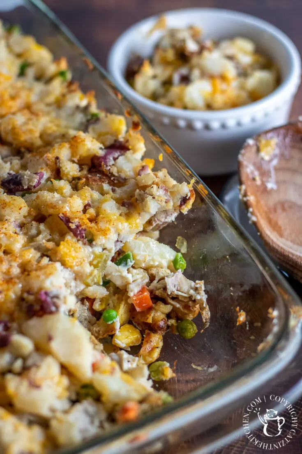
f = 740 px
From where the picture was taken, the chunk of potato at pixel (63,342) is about 23cm away.
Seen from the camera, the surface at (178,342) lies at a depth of 27cm.
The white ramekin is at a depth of 35cm.
